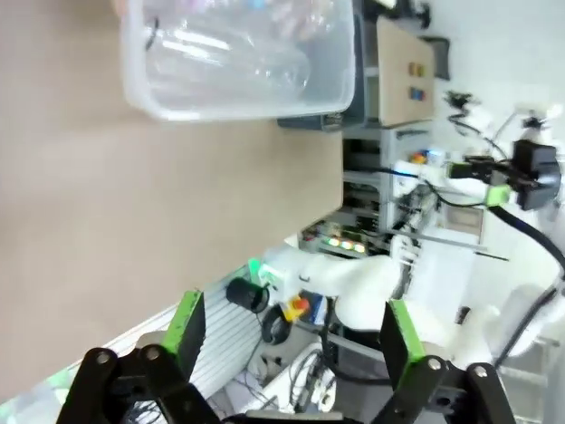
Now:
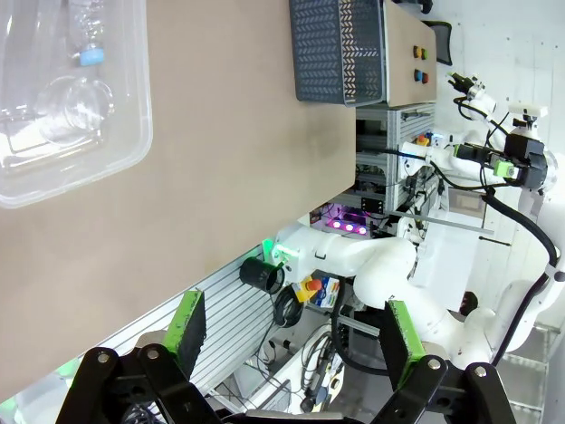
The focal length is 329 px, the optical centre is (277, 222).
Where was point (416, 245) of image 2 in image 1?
[411, 262]
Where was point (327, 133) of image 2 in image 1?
[311, 157]
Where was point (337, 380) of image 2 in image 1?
[328, 395]
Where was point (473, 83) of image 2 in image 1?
[467, 100]
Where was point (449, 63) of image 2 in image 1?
[448, 79]
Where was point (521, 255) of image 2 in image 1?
[521, 269]
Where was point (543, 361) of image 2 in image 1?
[542, 374]
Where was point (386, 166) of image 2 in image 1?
[380, 185]
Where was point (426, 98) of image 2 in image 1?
[423, 115]
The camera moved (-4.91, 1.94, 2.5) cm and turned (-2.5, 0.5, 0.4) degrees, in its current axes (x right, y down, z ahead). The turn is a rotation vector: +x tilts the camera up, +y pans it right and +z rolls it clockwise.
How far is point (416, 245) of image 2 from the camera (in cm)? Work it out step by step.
In image 1: (411, 262)
Lens distortion: too large to triangulate
Depth by eye ≈ 210.5 cm
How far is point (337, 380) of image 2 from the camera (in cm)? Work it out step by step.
In image 1: (328, 395)
Lens distortion: too large to triangulate
Depth by eye ≈ 139.8 cm
